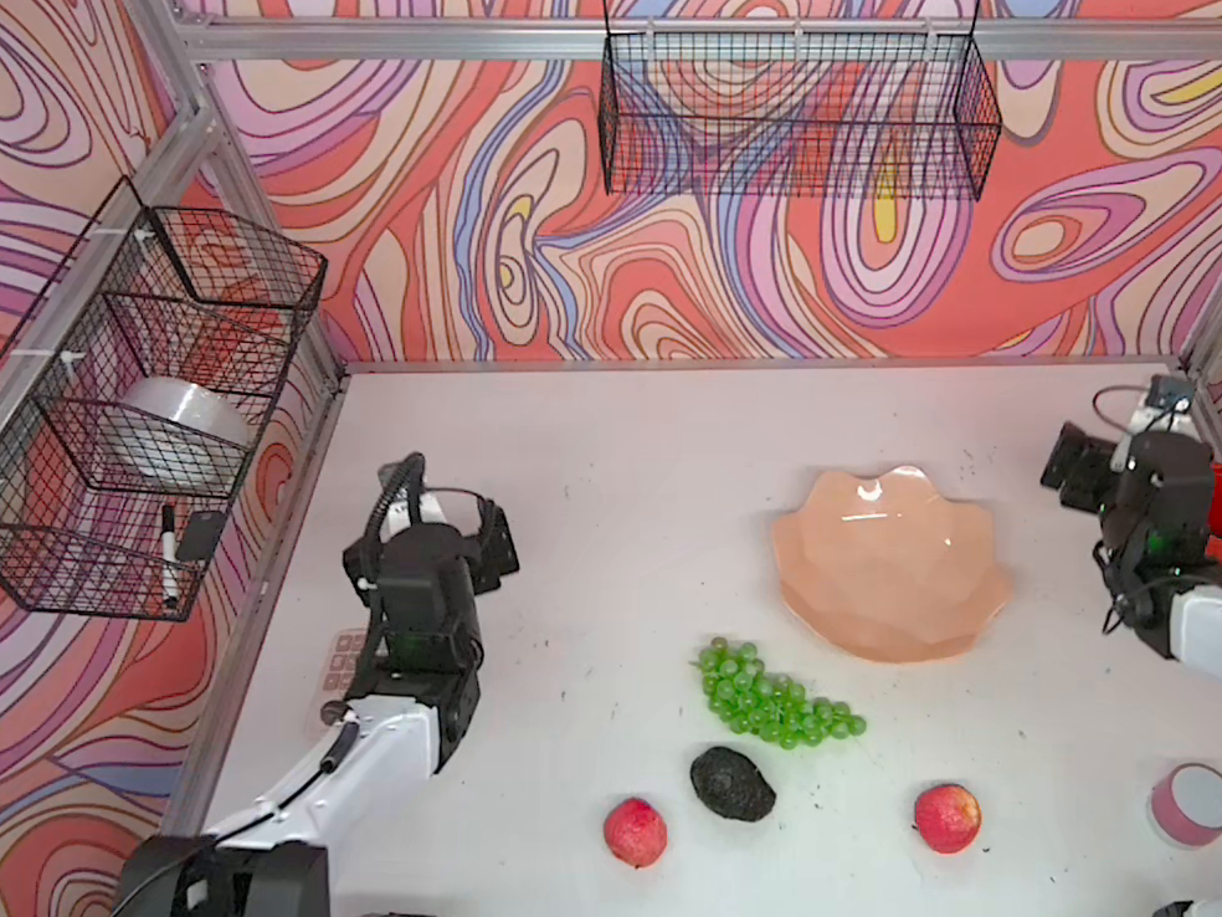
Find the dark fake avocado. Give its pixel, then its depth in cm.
(723, 775), 82.8 cm
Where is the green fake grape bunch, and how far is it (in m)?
(739, 688), 0.878 m
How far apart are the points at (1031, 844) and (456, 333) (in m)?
0.92
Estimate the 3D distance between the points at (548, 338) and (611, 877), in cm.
69.9
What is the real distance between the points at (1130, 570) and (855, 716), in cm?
32.8
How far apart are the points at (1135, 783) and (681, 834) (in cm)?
44.2
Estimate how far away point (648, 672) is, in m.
0.95
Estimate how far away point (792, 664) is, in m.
0.96
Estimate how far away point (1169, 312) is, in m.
1.24
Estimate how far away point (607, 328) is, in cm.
123.0
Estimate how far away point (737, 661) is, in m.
0.91
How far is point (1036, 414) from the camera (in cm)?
120.2
